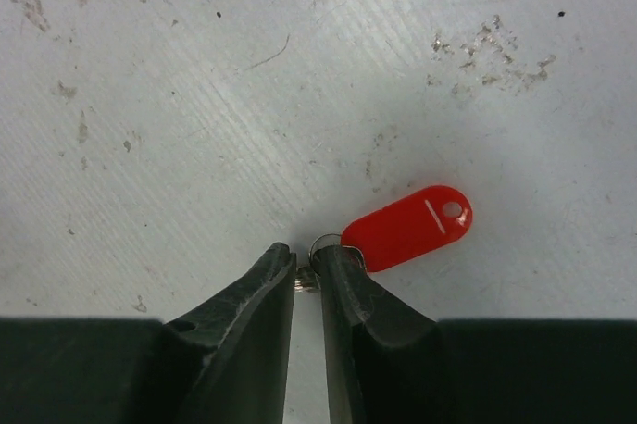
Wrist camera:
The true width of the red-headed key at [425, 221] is 2.1 cm.
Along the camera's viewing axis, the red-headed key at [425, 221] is 14.0 cm out.
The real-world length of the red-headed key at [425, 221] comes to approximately 4.2 cm.
